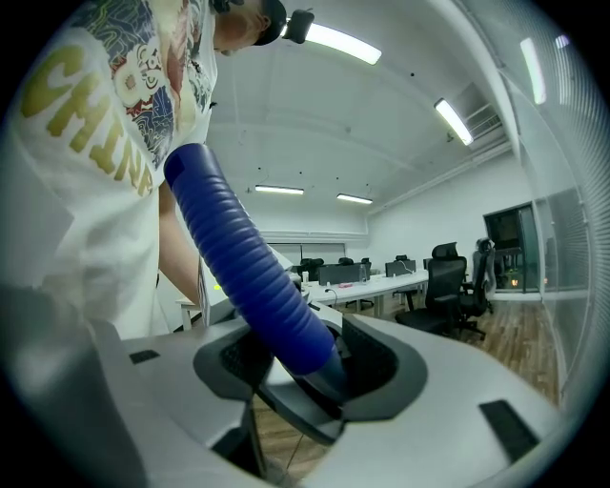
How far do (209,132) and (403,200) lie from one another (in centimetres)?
544.1

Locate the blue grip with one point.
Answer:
(253, 272)

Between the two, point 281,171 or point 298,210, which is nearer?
point 281,171

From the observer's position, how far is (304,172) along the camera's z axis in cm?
372.8

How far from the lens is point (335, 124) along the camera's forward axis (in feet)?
7.448

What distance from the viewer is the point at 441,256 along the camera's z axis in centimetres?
125.3

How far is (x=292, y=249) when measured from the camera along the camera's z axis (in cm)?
512.2

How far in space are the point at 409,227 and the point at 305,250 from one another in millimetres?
3551

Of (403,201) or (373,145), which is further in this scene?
(403,201)

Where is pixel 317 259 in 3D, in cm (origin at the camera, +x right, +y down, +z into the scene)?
(20.1, 33.7, 311.6)

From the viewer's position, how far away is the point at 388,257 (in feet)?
15.284

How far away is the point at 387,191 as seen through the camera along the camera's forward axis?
14.855 ft

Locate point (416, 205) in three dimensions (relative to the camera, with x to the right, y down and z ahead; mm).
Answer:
(3174, -1143, 3566)

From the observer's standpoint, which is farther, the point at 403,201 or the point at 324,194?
the point at 324,194

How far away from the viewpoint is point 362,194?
15.932 feet

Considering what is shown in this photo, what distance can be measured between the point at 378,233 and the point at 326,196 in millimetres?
2379

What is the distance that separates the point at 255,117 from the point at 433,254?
346.6cm

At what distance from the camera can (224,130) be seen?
7.026ft
